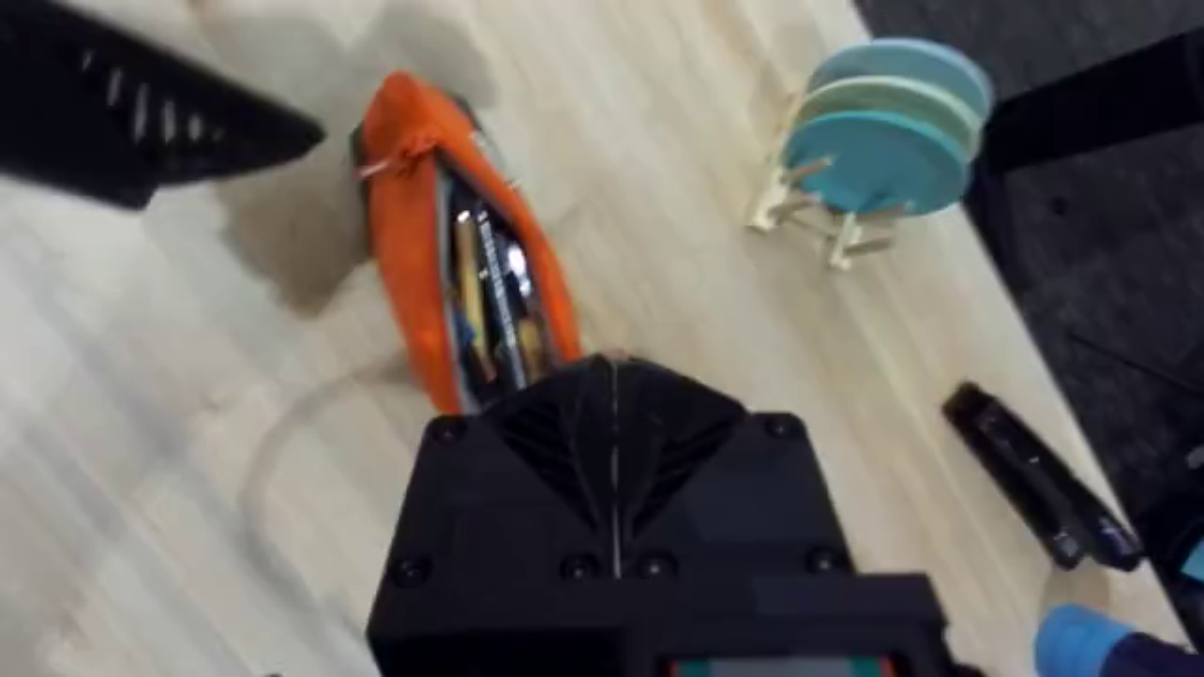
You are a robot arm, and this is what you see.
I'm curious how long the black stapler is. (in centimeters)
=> 17.4
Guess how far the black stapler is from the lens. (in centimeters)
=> 52.1
